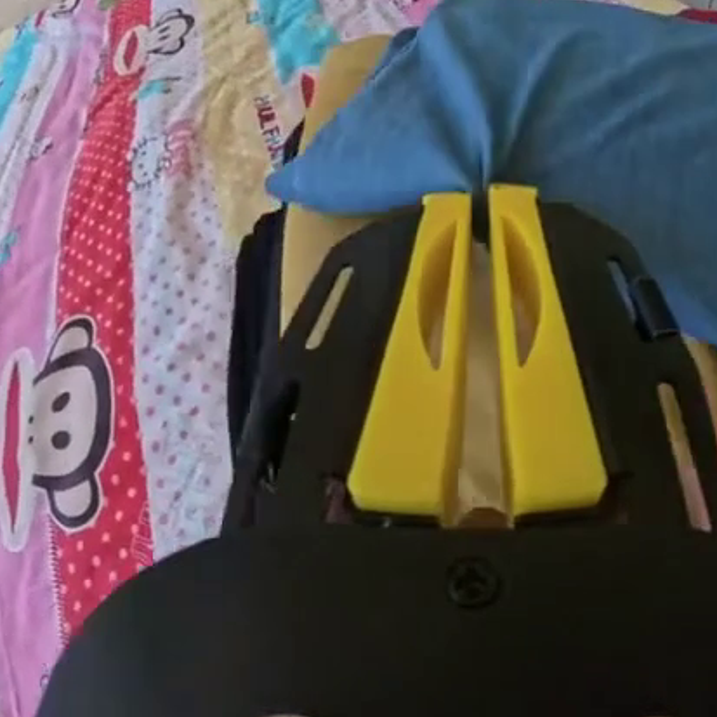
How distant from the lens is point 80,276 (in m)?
0.481

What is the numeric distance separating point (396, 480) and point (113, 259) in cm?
49.7

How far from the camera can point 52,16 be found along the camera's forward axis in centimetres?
90.6

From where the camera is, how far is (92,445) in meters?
0.392

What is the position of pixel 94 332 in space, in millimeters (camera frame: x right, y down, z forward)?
(-251, -11, 445)

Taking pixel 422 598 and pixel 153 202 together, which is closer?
pixel 422 598

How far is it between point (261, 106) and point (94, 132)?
267mm

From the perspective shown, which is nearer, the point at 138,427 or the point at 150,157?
the point at 138,427

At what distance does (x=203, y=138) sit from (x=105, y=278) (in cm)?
20.4

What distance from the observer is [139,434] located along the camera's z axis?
1.272ft

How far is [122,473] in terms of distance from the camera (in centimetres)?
37.6

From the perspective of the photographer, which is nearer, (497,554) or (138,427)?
(497,554)

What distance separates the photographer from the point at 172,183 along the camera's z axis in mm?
509

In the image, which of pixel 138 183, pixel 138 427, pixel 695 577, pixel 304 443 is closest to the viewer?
pixel 695 577

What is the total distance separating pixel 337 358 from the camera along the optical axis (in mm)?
82

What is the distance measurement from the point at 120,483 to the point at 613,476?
389 millimetres

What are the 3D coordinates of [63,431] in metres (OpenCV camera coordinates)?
(-0.257, 0.077, 0.405)

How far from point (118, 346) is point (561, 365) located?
43.5 centimetres

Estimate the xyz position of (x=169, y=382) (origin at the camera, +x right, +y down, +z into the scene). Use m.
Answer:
(-0.155, 0.025, 0.402)

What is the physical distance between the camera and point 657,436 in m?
0.063

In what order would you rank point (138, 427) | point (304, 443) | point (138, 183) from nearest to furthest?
1. point (304, 443)
2. point (138, 427)
3. point (138, 183)

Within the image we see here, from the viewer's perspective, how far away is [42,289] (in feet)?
1.610

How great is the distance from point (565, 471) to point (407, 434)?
0.023 m
